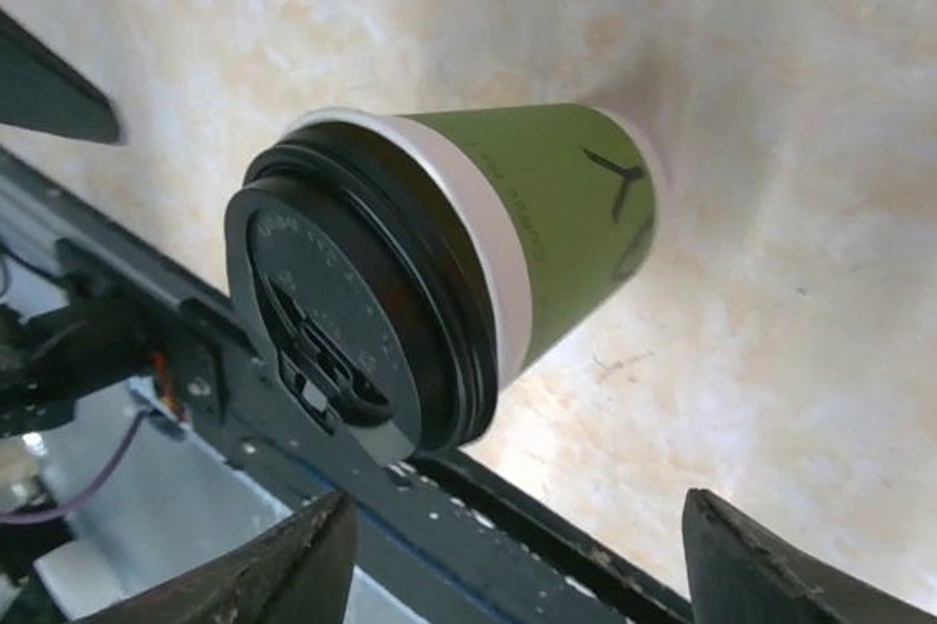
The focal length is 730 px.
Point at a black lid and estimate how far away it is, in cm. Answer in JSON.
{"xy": [363, 309], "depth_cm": 16.2}
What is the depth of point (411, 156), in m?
0.16
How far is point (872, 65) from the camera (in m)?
0.19
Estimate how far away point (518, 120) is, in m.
0.20
